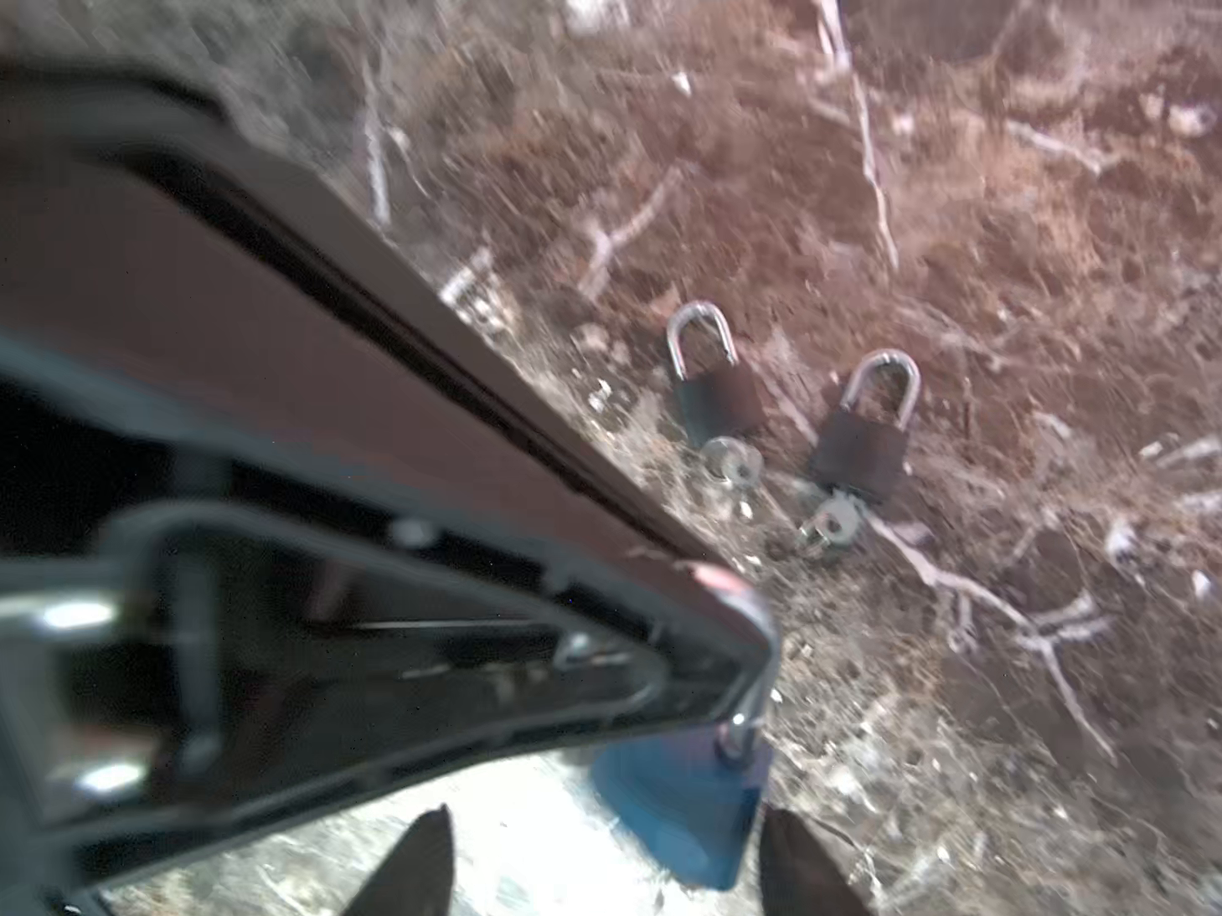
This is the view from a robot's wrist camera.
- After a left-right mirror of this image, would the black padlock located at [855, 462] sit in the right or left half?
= left
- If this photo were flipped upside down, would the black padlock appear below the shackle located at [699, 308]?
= no
